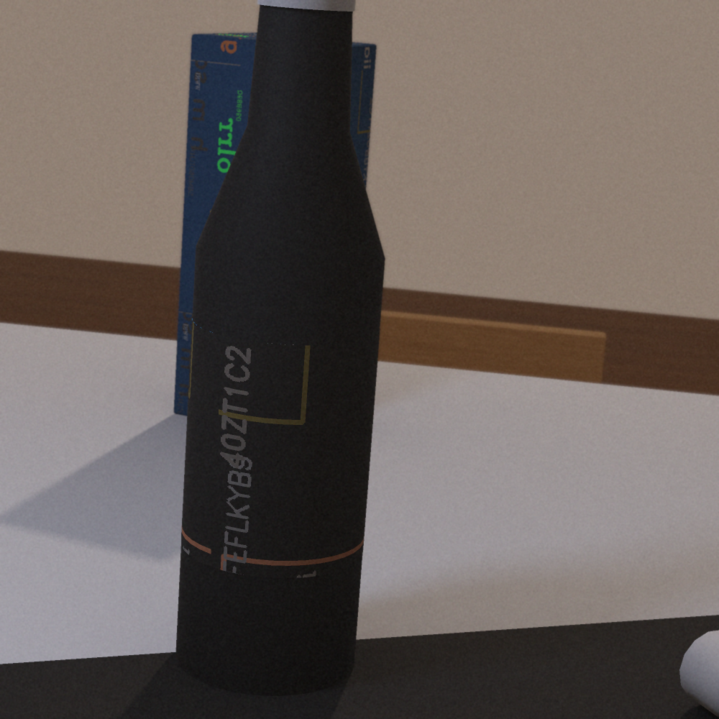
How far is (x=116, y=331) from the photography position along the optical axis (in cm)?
429.9

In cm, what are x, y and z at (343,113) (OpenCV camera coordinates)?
(-0.5, -7.5, 51.0)

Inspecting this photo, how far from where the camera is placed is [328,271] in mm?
502

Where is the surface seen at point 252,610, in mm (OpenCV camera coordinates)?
(-34, 79, 525)

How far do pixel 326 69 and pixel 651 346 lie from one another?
4163 mm

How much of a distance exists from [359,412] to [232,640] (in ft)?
0.27

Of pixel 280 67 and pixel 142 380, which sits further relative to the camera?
pixel 142 380

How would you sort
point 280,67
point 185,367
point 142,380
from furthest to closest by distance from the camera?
point 142,380 > point 185,367 > point 280,67

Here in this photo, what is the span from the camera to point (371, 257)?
1.687 ft

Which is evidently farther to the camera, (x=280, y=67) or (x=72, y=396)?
(x=72, y=396)

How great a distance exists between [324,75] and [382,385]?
1.479ft

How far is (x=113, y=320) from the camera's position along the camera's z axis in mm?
4427

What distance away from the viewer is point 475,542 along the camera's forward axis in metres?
0.70

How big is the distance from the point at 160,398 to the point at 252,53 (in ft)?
0.64

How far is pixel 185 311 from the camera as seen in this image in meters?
0.84

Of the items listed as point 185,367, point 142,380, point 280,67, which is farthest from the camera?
point 142,380

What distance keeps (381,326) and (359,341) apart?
9.282ft

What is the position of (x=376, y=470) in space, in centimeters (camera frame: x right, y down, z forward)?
(0.8, 5.2, 78.3)

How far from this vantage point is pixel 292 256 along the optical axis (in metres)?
0.50

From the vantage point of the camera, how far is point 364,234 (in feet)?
1.68

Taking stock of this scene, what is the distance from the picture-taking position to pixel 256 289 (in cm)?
50.2

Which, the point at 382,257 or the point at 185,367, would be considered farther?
the point at 185,367

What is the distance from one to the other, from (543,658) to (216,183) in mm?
334
